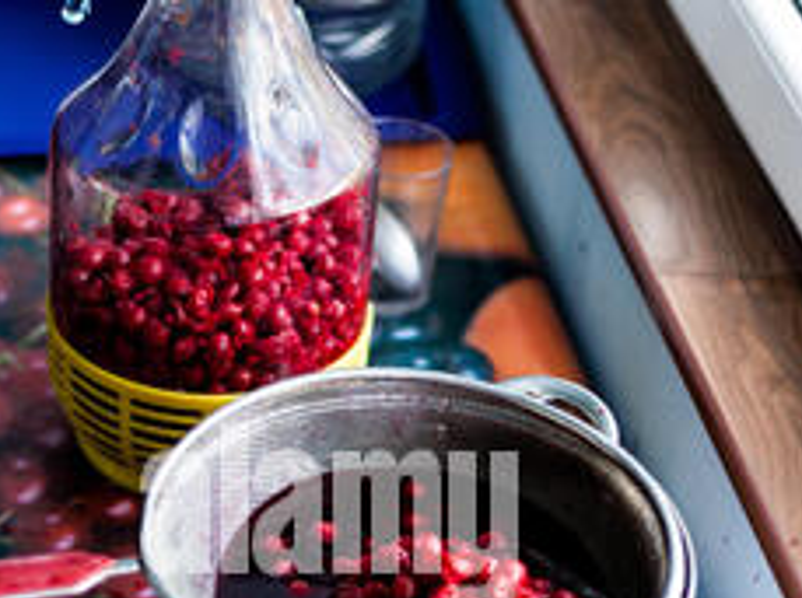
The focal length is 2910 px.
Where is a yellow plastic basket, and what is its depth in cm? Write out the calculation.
Location: (141, 407)
Edge pixels: (68, 417), (365, 361)
Apparent size = √((365 − 68)² + (417 − 361)²) = 302 px
Real size ≈ 13.7 cm
Distance from the camera = focal length × real size / apparent size = 2910 × 13.7 / 302 = 132.0 cm
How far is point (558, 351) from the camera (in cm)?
145.2
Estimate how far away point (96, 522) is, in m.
1.344
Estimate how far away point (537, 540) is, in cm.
123.5
